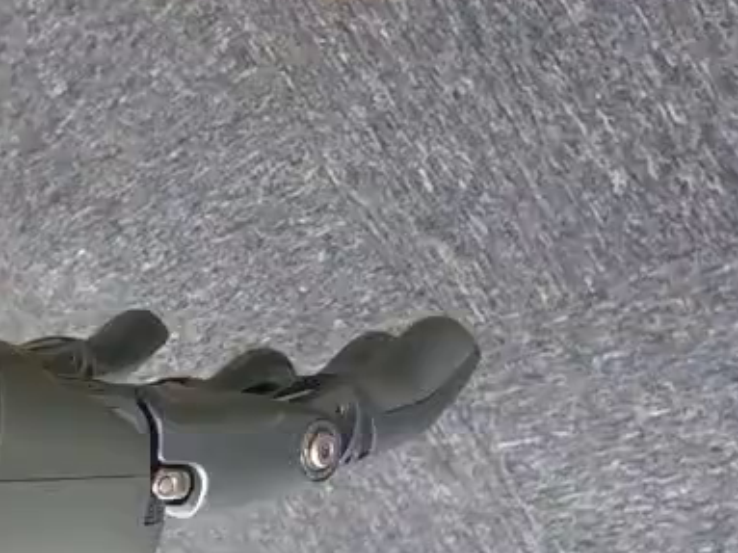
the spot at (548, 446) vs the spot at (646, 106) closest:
The spot at (646, 106)
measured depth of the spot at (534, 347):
749 millimetres
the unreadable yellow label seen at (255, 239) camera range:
Not in this picture
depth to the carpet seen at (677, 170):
628 millimetres
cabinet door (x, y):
Not in this picture
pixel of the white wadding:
No white wadding in view
